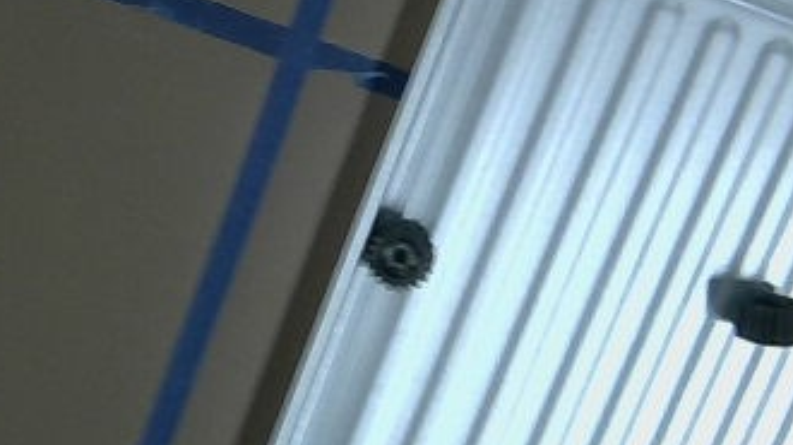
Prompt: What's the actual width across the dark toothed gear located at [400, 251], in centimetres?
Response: 2.2cm or so.

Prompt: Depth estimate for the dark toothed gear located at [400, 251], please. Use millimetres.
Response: Its depth is about 345mm.

